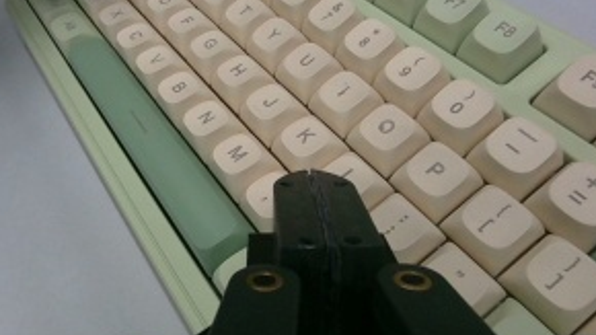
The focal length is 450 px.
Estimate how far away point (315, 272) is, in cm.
6.9
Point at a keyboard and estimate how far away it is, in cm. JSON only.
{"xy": [251, 56], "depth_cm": 16.4}
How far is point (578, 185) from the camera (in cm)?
10.6
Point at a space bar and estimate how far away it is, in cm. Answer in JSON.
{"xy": [212, 225], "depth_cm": 12.6}
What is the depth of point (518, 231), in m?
0.106
